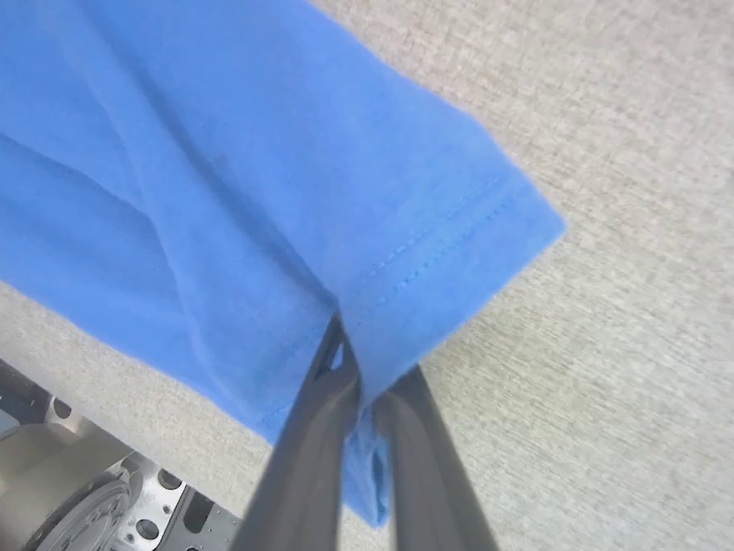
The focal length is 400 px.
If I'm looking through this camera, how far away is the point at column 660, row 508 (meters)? 0.12
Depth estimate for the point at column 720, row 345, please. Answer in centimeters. 11
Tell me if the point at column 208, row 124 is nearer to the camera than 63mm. no
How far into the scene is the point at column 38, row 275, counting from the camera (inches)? 6
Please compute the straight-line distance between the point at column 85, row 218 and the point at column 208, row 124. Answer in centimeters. 6
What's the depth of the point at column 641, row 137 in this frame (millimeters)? 107
